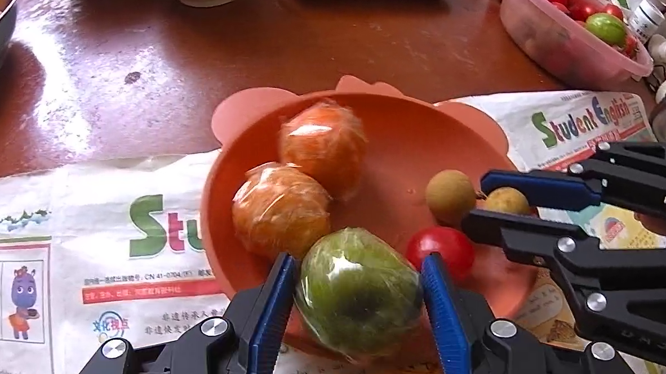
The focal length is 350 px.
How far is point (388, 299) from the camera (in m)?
0.10
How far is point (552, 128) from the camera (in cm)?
24.5
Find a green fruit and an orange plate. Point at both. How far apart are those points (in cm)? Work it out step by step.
Green fruit: pixel (358, 296), depth ≈ 9.3 cm
Orange plate: pixel (414, 139), depth ≈ 19.1 cm
Difference in the image plane ≈ 6.4 cm
Depth difference = 19.1 - 9.3 = 9.8 cm
Total distance = sqrt(difference in the image plane^2 + depth difference^2) = sqrt(6.4^2 + 9.8^2) = 11.7 cm
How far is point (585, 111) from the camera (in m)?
0.27
